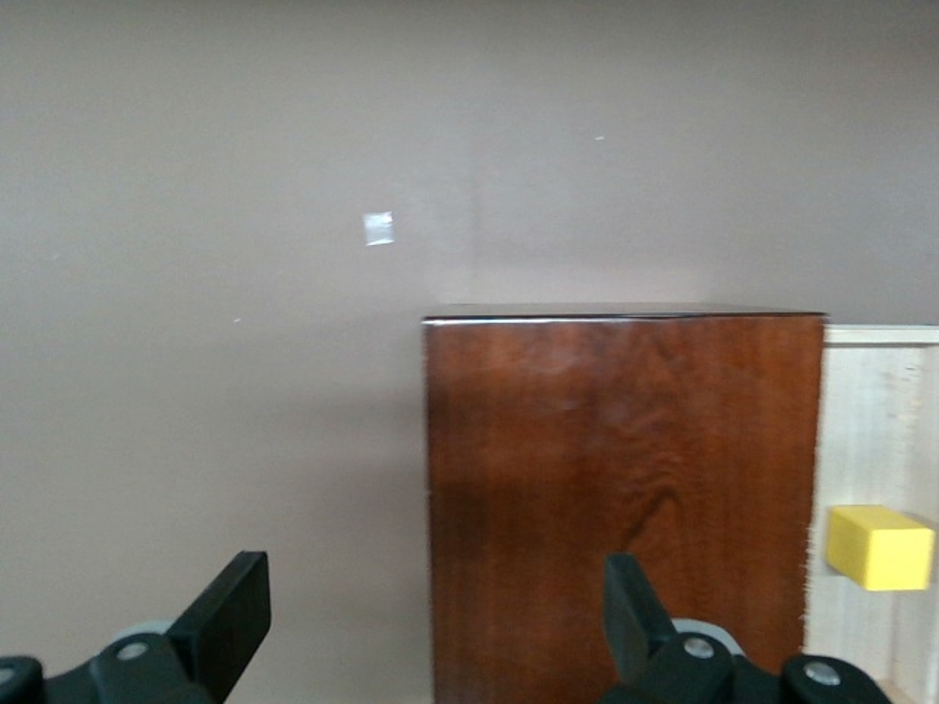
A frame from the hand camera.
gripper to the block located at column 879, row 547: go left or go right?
Right.

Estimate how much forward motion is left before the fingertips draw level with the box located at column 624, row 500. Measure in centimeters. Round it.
20 centimeters.

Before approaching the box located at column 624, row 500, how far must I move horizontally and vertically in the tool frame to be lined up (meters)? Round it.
0.11 meters right, then 0.05 meters down.

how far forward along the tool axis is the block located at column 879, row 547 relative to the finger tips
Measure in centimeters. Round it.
25 centimeters.

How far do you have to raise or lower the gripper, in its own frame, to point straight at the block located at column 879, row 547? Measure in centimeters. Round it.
10 centimeters down.

